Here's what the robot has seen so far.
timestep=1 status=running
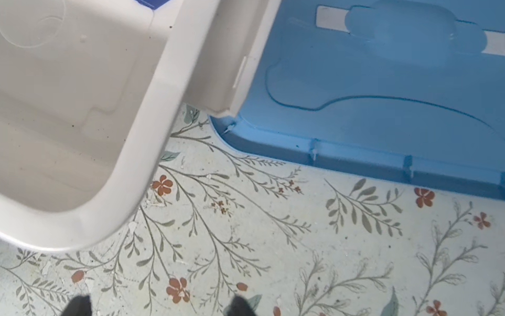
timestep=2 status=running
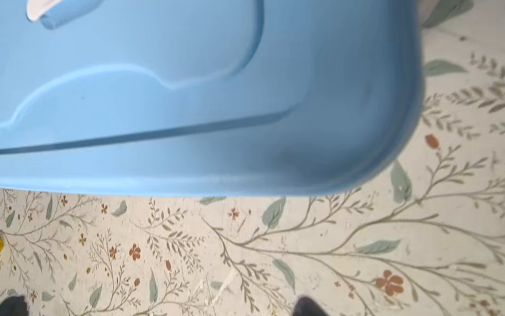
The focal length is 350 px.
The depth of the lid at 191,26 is 14 cm.
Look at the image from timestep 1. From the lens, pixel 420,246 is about 33 cm away.
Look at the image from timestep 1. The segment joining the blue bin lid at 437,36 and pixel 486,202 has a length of 13 cm.
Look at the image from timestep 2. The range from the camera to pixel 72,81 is 18 cm.
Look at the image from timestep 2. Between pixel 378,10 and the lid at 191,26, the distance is 7 cm.
